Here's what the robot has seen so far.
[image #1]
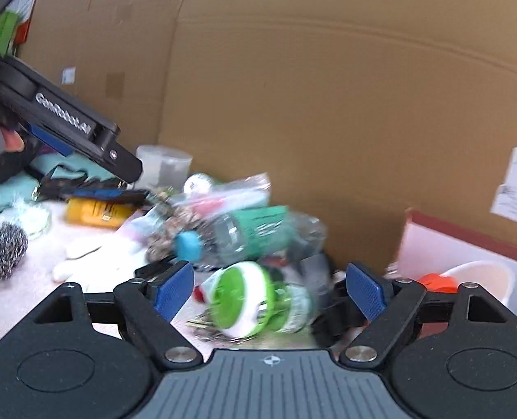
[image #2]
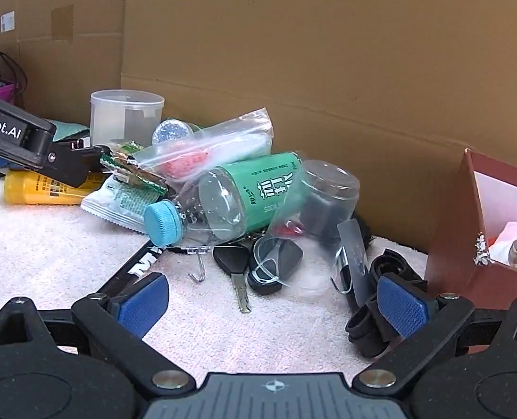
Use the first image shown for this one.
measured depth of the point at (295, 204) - 44.4 cm.
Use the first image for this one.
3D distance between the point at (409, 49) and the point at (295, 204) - 26.7 cm.
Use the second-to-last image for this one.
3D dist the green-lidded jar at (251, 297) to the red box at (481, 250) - 27.7 cm.
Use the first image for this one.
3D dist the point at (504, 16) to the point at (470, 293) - 38.9 cm.
